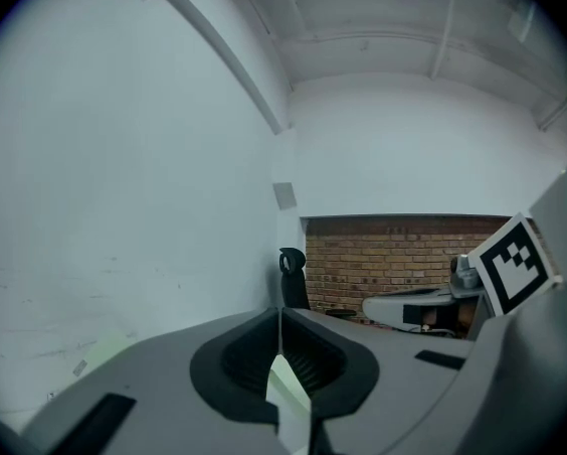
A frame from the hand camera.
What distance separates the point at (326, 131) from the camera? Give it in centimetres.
127.8 cm.
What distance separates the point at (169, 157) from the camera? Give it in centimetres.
39.9 cm.
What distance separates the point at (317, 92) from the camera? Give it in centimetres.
140.9 cm.
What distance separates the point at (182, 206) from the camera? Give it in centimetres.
45.5 cm.
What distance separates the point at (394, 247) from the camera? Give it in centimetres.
111.3 cm.
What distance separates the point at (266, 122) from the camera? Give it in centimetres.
111.3 cm.
